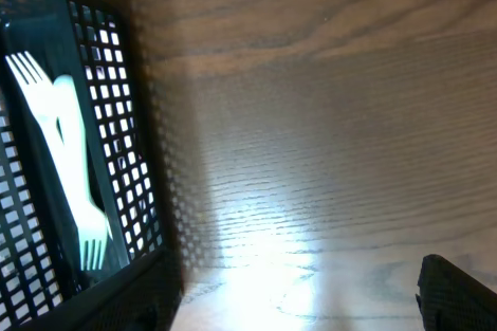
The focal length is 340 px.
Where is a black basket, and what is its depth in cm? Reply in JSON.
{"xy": [28, 13], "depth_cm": 25.7}
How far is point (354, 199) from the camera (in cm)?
28.8
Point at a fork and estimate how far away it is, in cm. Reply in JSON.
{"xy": [51, 97], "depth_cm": 27.4}
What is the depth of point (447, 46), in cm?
25.6
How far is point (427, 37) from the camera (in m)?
0.255
